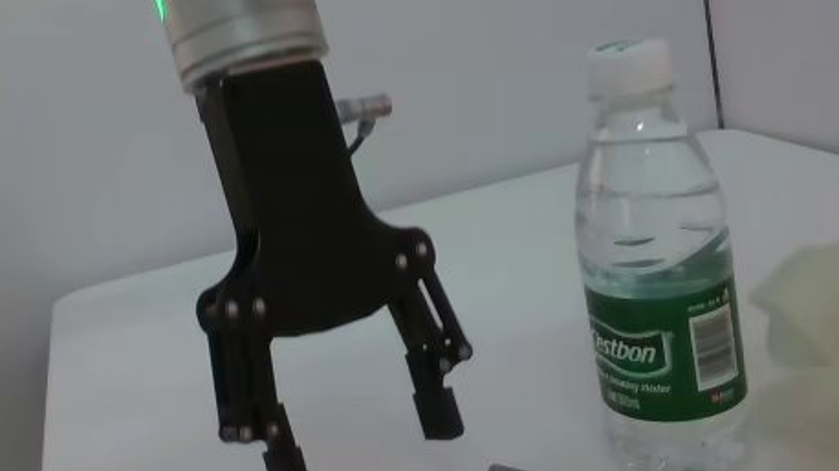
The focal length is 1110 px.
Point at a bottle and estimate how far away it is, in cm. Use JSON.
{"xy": [658, 272], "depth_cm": 44.1}
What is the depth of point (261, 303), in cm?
38.6
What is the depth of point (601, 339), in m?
0.470
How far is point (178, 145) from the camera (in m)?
0.900
